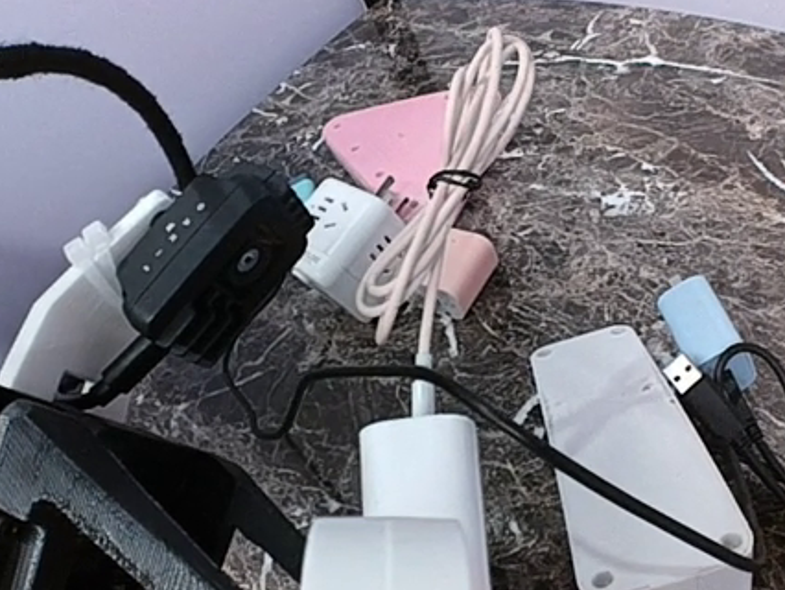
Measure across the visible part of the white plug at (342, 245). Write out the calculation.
Physical span ~ 6.2 cm
Edges: (325, 293), (364, 189)
Apparent span = sqrt((364 - 325)**2 + (293 - 189)**2) = 111 px
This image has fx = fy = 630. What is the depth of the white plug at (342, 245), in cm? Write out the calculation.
Distance from the camera = focal length * physical span / apparent span = 630 * 6.2 / 111 = 35.2 cm
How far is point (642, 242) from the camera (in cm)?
33.1
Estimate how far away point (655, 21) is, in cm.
44.3
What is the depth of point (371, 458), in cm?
14.1
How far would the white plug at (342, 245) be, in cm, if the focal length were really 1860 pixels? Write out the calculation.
Distance from the camera = focal length * physical span / apparent span = 1860 * 6.2 / 111 = 103.9 cm
